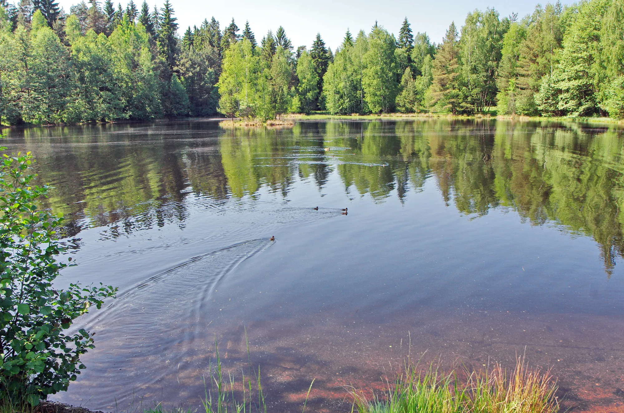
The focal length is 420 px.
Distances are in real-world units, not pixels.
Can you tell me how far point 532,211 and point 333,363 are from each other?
1184 cm

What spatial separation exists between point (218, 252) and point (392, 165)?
55.7 feet

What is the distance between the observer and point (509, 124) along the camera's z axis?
61.1 m

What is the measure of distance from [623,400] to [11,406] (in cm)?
718

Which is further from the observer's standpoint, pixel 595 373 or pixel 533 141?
pixel 533 141

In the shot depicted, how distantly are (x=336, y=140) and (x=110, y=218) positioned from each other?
30236 mm

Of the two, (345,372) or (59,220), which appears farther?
(345,372)

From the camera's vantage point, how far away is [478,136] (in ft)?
142

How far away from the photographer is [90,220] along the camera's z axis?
14445mm

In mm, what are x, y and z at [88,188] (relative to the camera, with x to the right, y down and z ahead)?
(-10511, -864, 19766)

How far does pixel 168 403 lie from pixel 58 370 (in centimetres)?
150

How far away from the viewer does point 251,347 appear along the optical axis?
6871 millimetres

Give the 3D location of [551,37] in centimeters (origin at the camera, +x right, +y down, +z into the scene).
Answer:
(3683, -2596, 6475)

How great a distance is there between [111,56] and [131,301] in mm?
81249

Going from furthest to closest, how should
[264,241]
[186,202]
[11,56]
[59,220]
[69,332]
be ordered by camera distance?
1. [11,56]
2. [186,202]
3. [264,241]
4. [69,332]
5. [59,220]

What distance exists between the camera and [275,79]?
73.2 meters

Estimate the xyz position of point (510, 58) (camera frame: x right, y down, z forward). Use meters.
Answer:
(35.32, -26.30, 74.88)

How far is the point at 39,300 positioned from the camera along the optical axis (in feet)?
14.9

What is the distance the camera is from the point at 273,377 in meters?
6.05

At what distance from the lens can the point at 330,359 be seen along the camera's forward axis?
6516 millimetres

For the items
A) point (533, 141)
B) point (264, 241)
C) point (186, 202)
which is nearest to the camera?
point (264, 241)

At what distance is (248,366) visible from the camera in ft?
20.6

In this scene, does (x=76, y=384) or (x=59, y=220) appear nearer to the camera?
(x=59, y=220)
